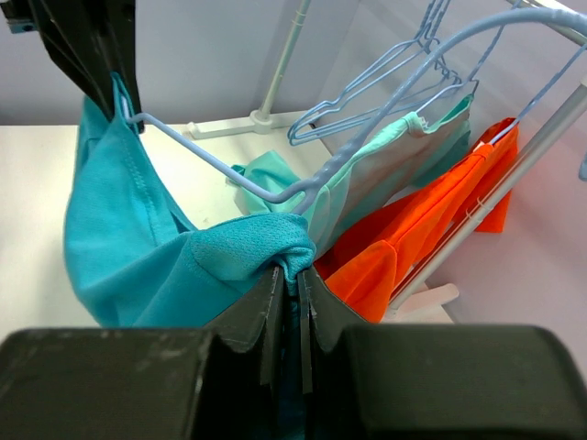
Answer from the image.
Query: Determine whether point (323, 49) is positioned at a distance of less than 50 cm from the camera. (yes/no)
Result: No
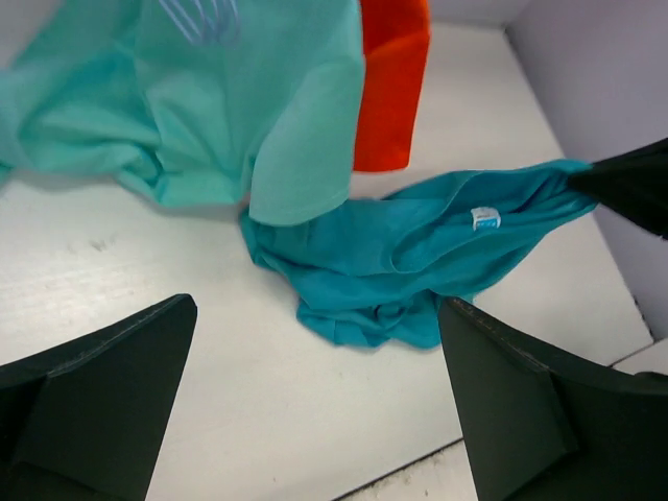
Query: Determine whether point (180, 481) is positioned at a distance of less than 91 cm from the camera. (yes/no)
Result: Yes
